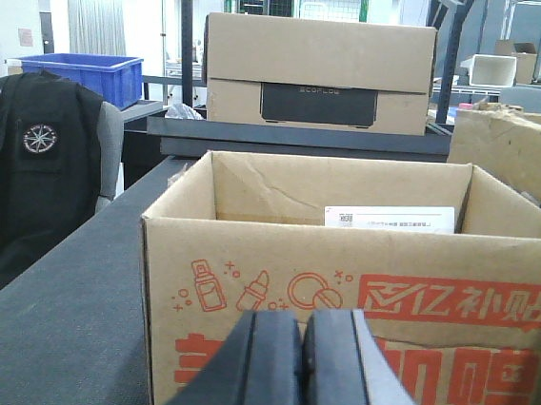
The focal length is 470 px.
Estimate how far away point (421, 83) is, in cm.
98.9
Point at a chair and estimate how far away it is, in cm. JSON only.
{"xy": [48, 161], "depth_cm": 109.9}
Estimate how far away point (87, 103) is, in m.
1.130
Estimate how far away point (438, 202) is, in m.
0.374
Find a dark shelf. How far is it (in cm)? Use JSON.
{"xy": [295, 139], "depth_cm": 95.5}
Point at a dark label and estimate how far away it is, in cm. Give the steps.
Pixel: (319, 106)
Endpoints: (261, 101), (376, 108)
Apparent size = √((376 - 261)² + (108 - 101)²) = 115 px
Physical size ≈ 24.5 cm
Distance = focal length · physical size / apparent size = 470 · 24.5 / 115 = 100.1 cm
